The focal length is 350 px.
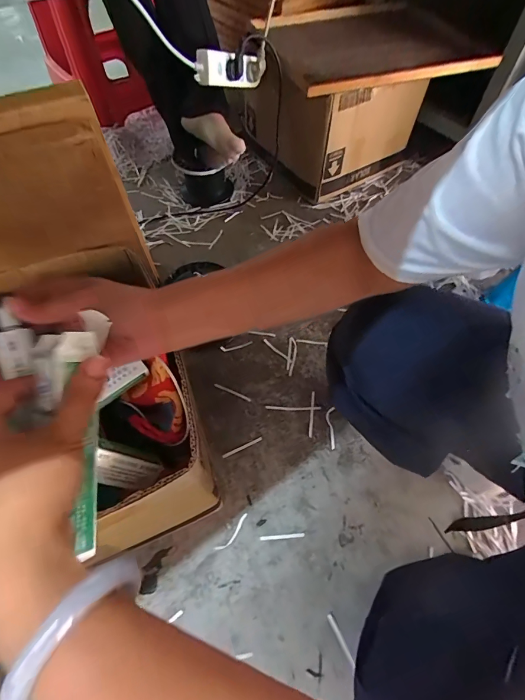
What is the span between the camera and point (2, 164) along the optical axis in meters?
0.334

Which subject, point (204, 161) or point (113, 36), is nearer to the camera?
point (204, 161)

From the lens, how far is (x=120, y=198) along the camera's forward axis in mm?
461

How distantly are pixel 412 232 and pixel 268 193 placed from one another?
0.845 m

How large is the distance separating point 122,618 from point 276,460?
20.05 inches

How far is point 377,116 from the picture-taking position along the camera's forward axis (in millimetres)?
908

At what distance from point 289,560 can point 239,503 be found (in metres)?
0.118

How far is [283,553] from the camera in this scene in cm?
56.7

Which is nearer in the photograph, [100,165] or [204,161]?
[100,165]

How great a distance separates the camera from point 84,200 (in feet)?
1.390

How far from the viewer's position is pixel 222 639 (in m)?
0.508

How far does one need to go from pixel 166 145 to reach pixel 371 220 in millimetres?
1154

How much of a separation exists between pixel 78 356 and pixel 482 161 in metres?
0.292

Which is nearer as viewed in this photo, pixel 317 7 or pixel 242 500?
pixel 242 500

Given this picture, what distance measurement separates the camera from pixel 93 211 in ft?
1.474

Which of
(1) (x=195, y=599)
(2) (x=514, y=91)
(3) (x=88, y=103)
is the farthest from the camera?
(1) (x=195, y=599)

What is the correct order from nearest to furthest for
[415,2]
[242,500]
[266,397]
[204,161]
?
1. [242,500]
2. [266,397]
3. [204,161]
4. [415,2]

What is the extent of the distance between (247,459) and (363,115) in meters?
0.869

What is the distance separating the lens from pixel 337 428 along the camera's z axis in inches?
26.47

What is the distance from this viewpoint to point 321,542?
1.869 ft

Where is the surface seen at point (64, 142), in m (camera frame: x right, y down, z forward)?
(-0.190, -0.199, 0.338)

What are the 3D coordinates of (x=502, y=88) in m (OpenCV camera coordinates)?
(0.570, -0.621, 0.837)

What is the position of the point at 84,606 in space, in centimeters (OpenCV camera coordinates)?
(-7.2, 10.4, 14.3)
